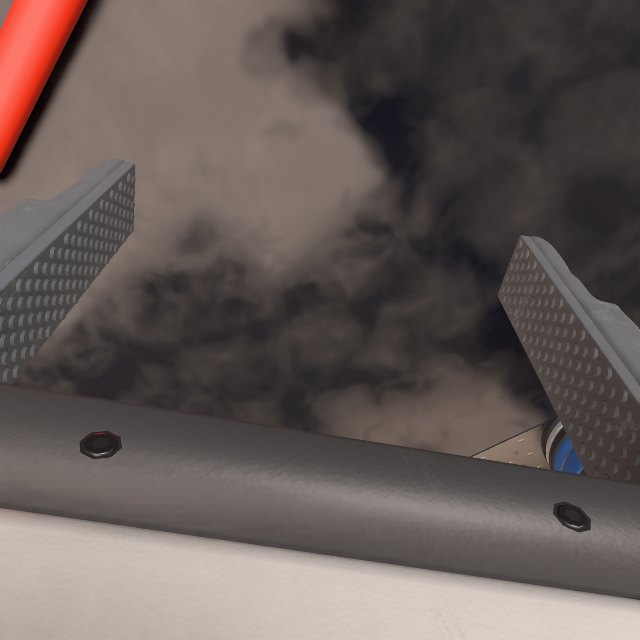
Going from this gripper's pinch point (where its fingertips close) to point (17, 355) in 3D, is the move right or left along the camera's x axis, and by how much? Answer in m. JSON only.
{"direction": "left", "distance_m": 0.066}

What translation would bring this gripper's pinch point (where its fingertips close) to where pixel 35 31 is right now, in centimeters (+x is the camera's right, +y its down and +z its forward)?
(-15.3, -12.3, 11.5)

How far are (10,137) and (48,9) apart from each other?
79mm

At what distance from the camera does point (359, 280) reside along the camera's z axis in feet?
1.390

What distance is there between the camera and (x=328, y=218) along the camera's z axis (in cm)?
40.1

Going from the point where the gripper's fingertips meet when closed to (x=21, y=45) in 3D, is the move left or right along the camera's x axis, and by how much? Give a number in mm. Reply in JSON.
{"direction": "left", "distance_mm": 162}

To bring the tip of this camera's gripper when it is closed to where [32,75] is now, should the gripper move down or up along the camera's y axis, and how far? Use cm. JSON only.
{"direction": "up", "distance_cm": 10.6}

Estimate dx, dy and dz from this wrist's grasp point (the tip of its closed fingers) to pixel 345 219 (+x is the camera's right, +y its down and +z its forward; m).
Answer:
(0.015, -0.037, 0.195)

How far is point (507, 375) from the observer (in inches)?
18.19

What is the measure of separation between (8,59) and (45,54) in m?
0.019

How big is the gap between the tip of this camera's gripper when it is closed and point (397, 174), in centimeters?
19.6

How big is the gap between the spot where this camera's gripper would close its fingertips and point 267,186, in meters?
0.197

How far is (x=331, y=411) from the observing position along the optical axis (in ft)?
1.581

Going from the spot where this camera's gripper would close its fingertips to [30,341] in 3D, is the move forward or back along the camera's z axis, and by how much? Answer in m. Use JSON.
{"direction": "back", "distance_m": 0.071}

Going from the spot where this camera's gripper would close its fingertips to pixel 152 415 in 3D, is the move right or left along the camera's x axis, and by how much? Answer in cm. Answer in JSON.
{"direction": "left", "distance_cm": 2.3}

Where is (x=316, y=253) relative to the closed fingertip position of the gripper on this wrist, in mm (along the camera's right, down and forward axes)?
(-4, -16, 208)

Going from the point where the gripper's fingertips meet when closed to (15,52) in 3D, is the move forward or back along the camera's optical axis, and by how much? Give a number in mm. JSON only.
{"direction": "forward", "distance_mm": 120}

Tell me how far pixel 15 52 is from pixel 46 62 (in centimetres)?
1.6

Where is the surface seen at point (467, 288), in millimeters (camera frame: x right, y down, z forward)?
(104, -22, 426)

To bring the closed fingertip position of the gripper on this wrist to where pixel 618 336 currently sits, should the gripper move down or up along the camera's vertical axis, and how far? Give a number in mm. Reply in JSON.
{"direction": "down", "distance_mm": 34}
